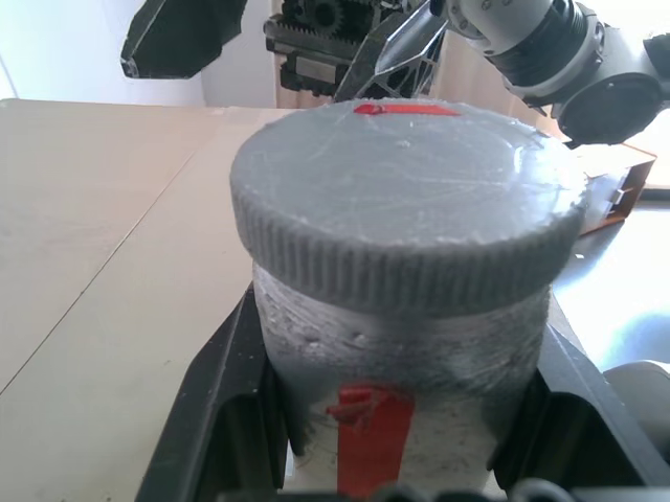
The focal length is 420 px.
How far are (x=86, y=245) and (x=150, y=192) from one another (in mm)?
100

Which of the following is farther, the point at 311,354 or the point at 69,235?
the point at 69,235

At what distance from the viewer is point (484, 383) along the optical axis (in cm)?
5.7

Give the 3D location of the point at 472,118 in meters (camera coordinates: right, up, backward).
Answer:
(0.023, 0.022, -0.068)

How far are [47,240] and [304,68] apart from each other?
333 mm

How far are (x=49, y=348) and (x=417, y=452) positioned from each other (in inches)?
11.57

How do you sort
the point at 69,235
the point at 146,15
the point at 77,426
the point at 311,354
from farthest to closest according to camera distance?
1. the point at 69,235
2. the point at 77,426
3. the point at 146,15
4. the point at 311,354

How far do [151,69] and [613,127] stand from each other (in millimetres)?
297

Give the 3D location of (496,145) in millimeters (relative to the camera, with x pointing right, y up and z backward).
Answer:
(24, 16, -62)

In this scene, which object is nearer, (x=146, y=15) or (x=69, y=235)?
(x=146, y=15)

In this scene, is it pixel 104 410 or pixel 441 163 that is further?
pixel 104 410

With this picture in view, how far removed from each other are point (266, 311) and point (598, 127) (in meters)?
0.308

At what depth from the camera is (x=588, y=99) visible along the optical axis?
0.881ft

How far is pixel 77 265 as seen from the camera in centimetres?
34.3

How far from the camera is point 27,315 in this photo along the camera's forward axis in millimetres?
295

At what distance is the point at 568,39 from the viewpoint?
24.4 centimetres

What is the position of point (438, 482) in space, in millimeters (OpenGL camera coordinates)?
(17, -38, -67)

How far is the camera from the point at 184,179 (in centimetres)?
47.4

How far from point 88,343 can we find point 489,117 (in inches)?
11.67

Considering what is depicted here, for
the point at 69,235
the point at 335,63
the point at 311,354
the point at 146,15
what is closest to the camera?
the point at 311,354

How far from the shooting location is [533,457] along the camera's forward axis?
6.4cm

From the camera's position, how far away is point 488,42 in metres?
0.244

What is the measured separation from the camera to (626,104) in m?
0.268
